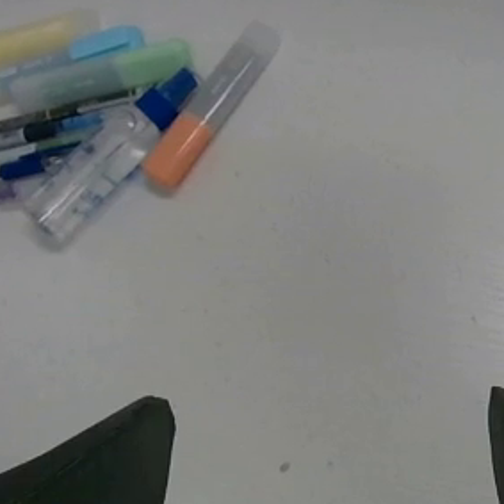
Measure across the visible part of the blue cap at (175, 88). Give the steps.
Real span ≈ 3.7 cm
Endpoints: (149, 116), (191, 73)
Span in the image = √((191 − 149)² + (116 − 73)²) = 60 px
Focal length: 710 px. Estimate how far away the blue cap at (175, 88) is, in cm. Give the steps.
Depth = focal length × real span ÷ span in the image = 710 × 3.7 ÷ 60 = 43.8 cm
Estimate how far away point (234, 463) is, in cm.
37.8
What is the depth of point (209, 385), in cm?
39.1
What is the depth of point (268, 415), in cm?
38.1
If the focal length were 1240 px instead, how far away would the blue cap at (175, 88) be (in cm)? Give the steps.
Depth = focal length × real span ÷ span in the image = 1240 × 3.7 ÷ 60 = 76.5 cm
